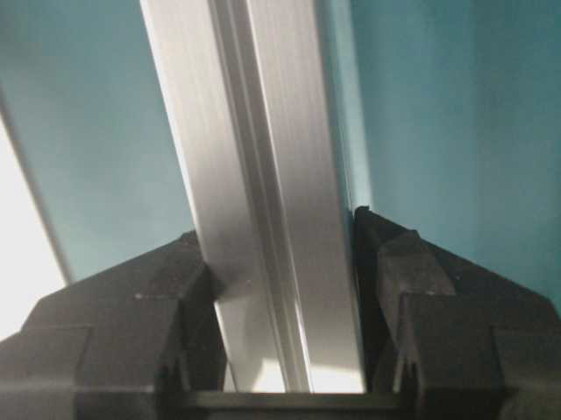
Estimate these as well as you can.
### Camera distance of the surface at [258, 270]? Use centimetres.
11.5 cm

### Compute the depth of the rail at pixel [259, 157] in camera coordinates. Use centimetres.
10.8 cm

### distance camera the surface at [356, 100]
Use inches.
16.8 in

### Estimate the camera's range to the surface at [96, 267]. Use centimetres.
53.2 cm

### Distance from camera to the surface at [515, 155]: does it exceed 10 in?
Yes

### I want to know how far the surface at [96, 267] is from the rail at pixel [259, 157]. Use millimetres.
459 mm

